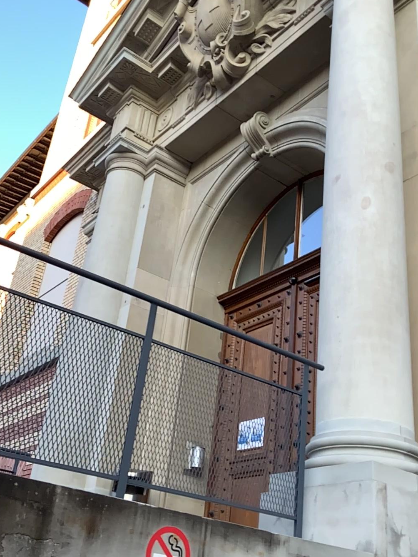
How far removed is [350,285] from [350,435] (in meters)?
0.97

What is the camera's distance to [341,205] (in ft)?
14.9

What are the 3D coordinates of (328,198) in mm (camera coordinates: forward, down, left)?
(4605, -564, -844)

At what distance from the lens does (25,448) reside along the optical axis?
274 cm

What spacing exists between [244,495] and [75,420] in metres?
1.02

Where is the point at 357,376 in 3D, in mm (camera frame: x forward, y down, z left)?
(3919, 584, -881)

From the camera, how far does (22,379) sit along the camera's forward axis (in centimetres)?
282

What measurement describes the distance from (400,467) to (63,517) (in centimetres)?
199

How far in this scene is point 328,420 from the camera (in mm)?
3844

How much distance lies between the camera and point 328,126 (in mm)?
4868

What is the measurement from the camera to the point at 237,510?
3.28 m

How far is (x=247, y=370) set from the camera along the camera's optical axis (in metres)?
3.60

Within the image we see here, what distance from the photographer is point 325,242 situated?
4.46 metres

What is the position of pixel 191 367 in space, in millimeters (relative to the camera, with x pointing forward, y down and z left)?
(3377, 449, 89)

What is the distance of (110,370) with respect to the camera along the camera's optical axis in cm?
308
